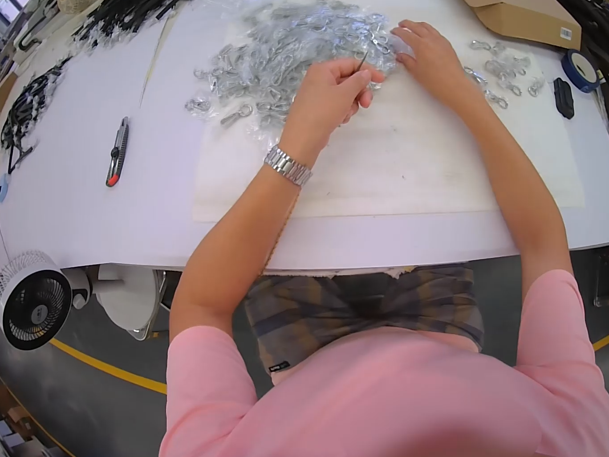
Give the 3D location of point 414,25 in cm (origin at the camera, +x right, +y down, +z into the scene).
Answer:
(18.1, -35.4, 34.8)

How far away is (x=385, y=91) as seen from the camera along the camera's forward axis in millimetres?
393

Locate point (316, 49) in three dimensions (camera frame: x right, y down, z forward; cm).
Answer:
(1.2, -28.0, 36.2)

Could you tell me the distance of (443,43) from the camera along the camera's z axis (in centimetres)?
33.3

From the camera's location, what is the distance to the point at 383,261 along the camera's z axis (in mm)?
364

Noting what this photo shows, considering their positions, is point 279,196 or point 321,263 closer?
point 279,196

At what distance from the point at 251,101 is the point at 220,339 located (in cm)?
36.4

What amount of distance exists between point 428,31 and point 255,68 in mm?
311

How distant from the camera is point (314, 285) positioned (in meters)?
0.550

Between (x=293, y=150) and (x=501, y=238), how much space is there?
322 mm

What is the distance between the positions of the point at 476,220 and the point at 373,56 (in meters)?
0.299

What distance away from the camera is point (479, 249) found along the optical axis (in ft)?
1.098

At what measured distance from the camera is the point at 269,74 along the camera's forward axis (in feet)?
1.307

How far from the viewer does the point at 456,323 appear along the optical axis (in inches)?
17.28

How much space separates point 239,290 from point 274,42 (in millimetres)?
393

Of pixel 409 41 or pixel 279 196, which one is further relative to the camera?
pixel 409 41

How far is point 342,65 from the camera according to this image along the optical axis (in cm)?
29.2

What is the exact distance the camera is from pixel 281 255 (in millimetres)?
391

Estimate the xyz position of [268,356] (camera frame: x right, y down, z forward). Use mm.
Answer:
(-76, 253, 499)

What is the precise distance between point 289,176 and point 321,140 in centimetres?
5.5
